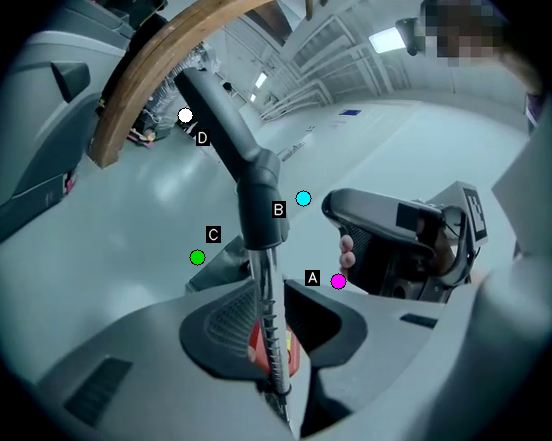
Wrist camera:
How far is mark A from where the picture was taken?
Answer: about 0.54 m
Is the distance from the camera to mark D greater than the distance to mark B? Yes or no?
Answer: yes
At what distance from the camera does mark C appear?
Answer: about 0.72 m
